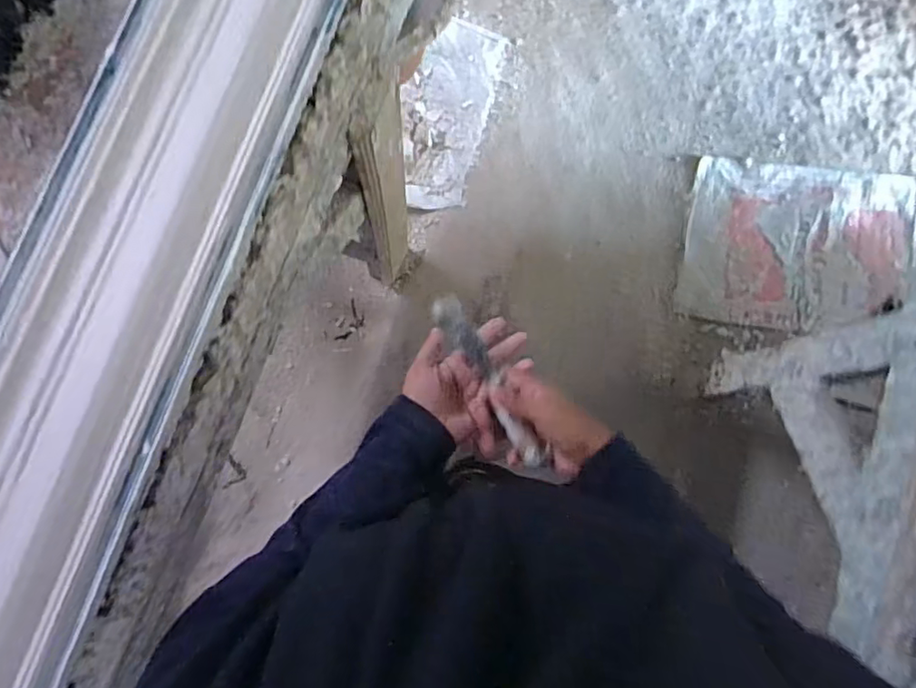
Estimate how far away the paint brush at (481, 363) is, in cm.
52.2
